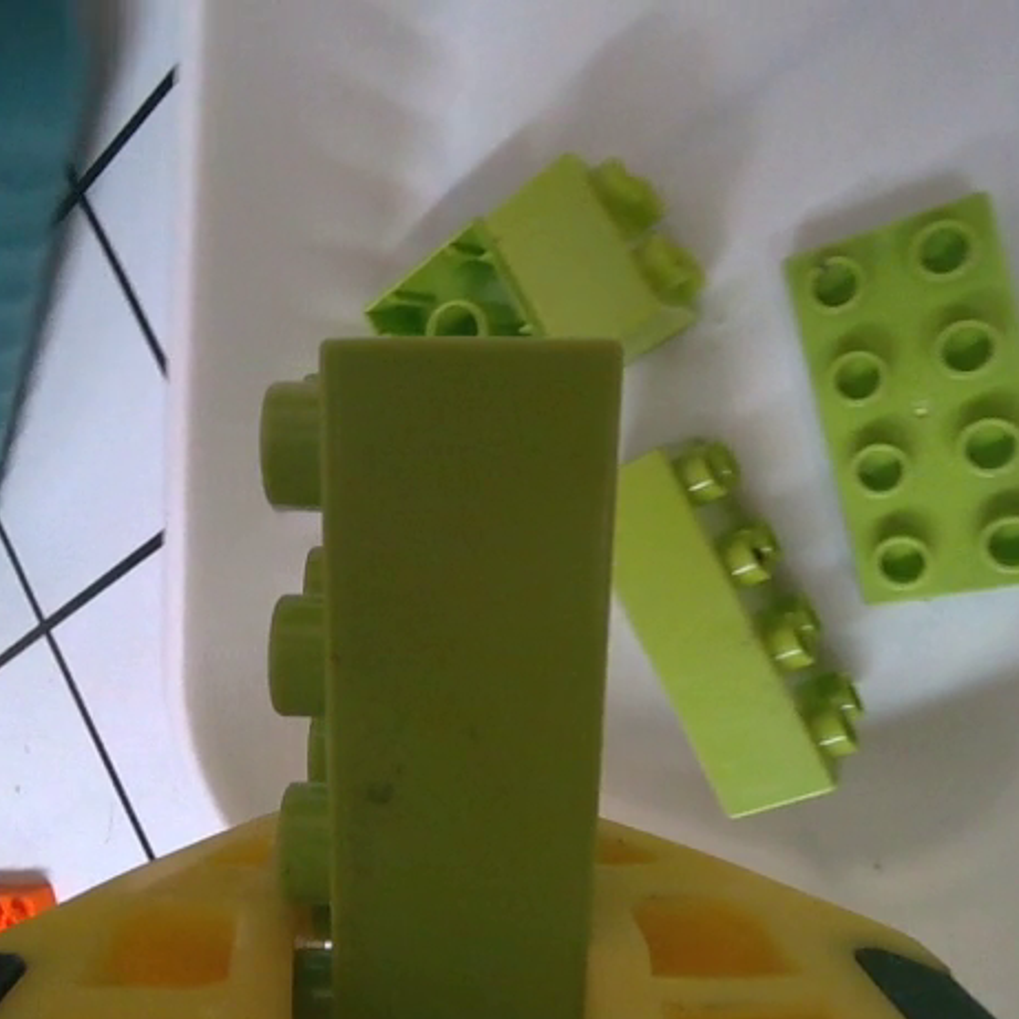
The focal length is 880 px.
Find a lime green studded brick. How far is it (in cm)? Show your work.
Position in the image: (907, 308)
Edges: (887, 229), (972, 588)
Apparent size = √((972 − 887)² + (588 − 229)²) = 369 px
True size ≈ 6.2 cm
Depth = focal length × true size / apparent size = 880 × 6.2 / 369 = 14.8 cm
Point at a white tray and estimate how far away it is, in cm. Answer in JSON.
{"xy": [352, 127], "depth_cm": 18.0}
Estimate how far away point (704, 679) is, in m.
0.152
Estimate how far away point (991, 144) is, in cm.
14.5
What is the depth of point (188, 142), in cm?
14.8
